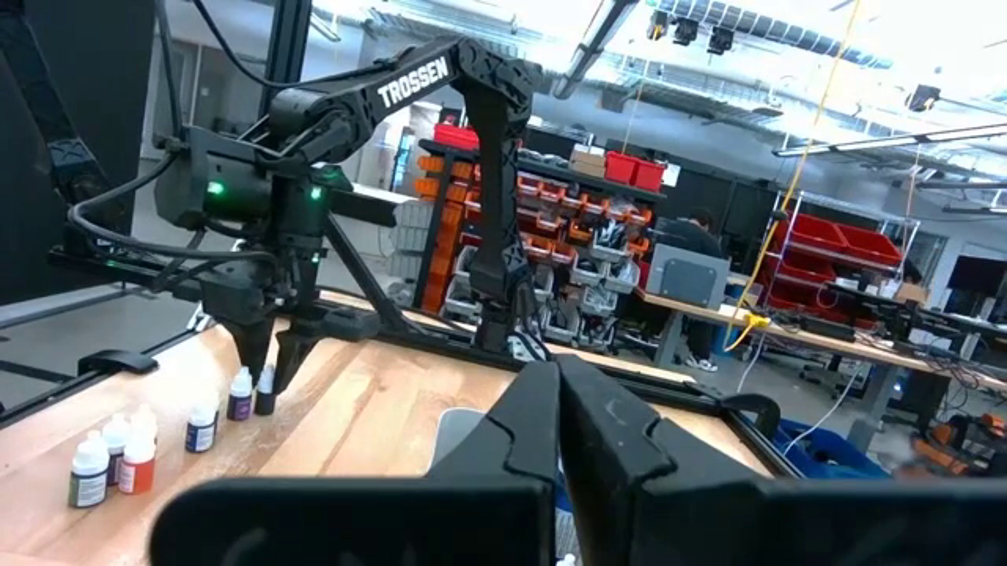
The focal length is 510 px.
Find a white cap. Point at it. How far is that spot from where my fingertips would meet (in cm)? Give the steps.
Where the fingertips would meet: at (554, 372), depth ≈ 10.9 cm
White cap: at (92, 448), depth ≈ 32.1 cm
Forward = object depth - fingertip depth = 32.1 - 10.9 = 21.2 cm
Right of the fingertips ≈ -27.4 cm
Down from the fingertips ≈ 8.6 cm
Straight-line distance = √(forward² + right² + down²) = √(21.2² + (-27.4)² + 8.6²) = 35.7 cm
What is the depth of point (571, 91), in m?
4.725
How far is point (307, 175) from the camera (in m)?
0.425
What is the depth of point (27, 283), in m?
2.213
